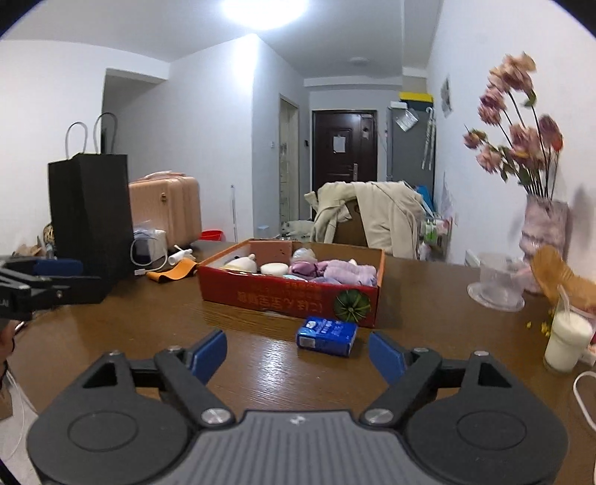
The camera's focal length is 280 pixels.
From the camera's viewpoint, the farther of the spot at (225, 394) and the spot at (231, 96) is the spot at (231, 96).
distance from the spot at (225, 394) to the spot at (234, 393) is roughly 0.4 in
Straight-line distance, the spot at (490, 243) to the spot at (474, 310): 33.1 in.
